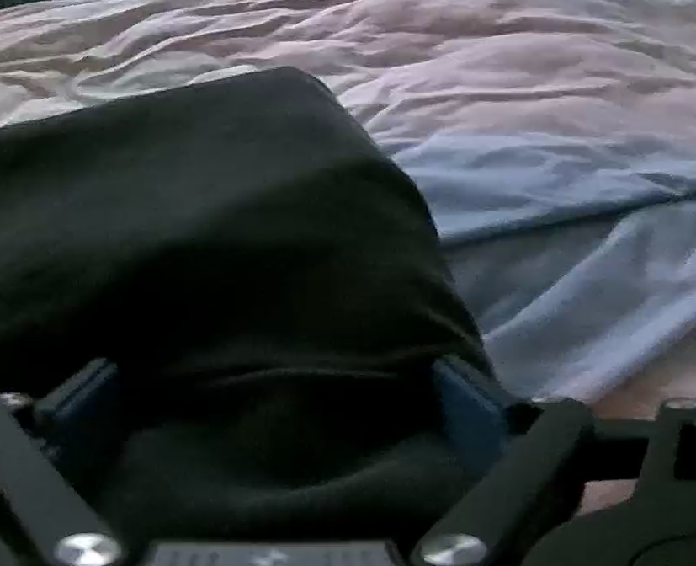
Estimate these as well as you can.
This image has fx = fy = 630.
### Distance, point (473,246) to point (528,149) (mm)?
They're about 99 millimetres apart.

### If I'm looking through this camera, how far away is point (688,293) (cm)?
About 23.4 centimetres from the camera.

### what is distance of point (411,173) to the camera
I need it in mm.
Roughly 332 millimetres.

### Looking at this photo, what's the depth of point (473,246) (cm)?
Point (473,246) sits about 27.3 centimetres away.

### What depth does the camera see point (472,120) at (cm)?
I'd estimate 38.2 centimetres.

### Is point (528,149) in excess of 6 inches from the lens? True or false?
True

